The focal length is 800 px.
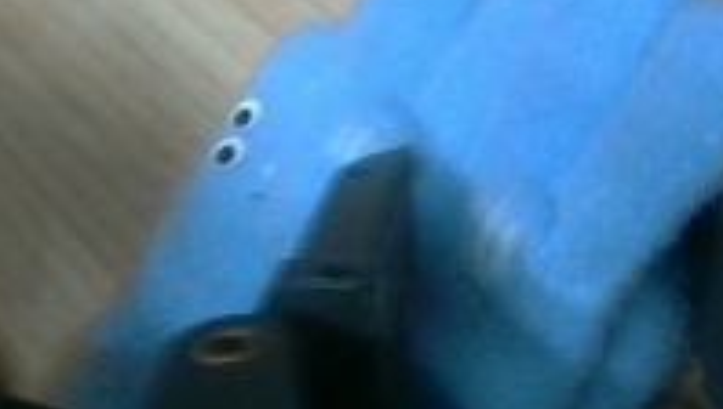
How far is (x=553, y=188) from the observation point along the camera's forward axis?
0.267 feet

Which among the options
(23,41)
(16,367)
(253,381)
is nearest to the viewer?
(253,381)

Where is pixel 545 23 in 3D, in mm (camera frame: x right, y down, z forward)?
(21, -21, 88)

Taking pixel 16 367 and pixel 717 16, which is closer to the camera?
pixel 717 16

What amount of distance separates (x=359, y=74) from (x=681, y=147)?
0.134 ft

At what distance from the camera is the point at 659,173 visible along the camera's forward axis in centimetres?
7.7

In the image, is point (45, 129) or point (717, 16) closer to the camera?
point (717, 16)

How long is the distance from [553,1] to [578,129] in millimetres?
16

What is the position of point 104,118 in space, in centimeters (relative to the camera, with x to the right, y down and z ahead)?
(-4.8, -1.7, 15.9)

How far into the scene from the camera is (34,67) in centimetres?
17.2

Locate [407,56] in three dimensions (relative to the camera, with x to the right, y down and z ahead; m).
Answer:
(0.006, -0.018, 0.098)

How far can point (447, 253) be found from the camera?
0.086 metres

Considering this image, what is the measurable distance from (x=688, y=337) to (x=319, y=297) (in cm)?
4.4

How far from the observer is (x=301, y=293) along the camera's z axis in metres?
0.071

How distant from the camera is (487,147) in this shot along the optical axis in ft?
0.283

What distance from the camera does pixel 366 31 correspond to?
0.102m

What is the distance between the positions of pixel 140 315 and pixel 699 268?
6.8 cm

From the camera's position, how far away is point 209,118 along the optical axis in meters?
0.149

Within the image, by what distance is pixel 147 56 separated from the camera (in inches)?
6.34

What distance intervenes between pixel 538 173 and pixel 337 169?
24 millimetres

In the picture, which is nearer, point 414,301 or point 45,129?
point 414,301

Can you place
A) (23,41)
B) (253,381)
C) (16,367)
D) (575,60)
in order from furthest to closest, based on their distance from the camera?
(23,41) > (16,367) > (575,60) > (253,381)
